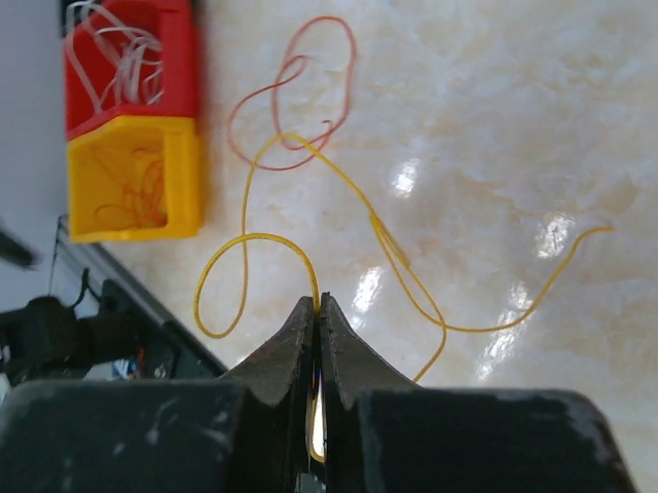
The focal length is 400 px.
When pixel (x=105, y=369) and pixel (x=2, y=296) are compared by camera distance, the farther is pixel (x=2, y=296).
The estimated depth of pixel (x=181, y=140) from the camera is 39.9 cm.
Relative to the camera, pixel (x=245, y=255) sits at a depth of 39.9 cm.
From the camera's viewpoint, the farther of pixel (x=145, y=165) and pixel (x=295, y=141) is pixel (x=145, y=165).
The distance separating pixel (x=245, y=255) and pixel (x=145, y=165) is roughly 20.6 cm.
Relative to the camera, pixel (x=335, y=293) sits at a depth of 33.2 cm.
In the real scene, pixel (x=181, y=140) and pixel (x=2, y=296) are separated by 52.9 cm, point to point.
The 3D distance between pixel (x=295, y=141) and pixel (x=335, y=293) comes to 13.7 cm.
